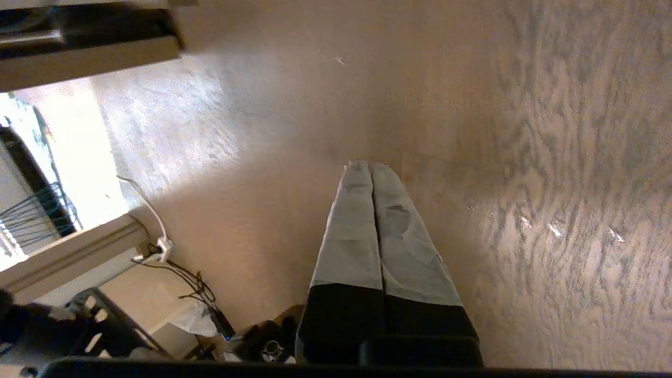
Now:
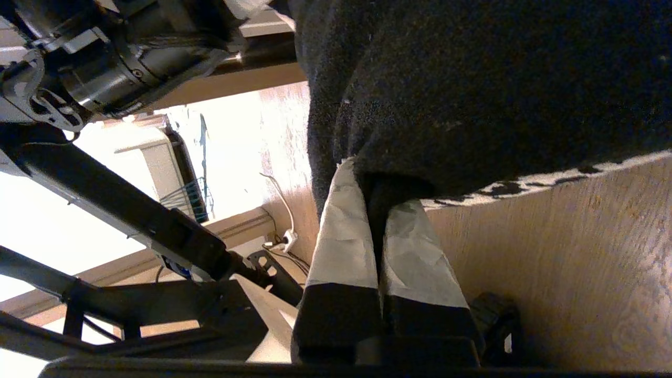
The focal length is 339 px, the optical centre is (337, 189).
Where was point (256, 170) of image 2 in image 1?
[113, 173]
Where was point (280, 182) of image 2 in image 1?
[142, 186]
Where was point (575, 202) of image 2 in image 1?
[419, 194]
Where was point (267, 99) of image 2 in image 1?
[104, 89]
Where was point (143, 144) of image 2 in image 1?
out of view
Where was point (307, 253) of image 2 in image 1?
[187, 260]
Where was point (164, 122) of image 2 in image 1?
out of view
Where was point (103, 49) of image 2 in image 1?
out of view
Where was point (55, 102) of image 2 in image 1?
out of view
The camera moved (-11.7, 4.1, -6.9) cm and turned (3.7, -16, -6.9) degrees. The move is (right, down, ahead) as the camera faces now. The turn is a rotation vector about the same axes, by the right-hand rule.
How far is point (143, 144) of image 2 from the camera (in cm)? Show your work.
Match in image 1: out of view, so can't triangulate
Depth by eye ≈ 357.5 cm
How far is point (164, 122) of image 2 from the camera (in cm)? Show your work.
Match in image 1: out of view, so can't triangulate
Depth by eye ≈ 423.9 cm
